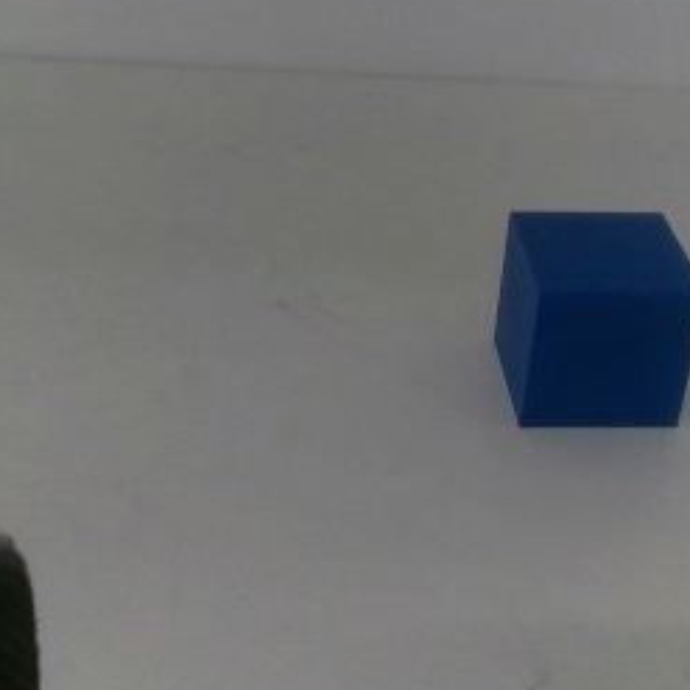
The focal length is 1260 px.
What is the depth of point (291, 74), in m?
0.636
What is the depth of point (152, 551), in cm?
34.7
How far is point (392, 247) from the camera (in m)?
0.500
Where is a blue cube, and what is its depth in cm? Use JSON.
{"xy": [596, 314], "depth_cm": 38.0}
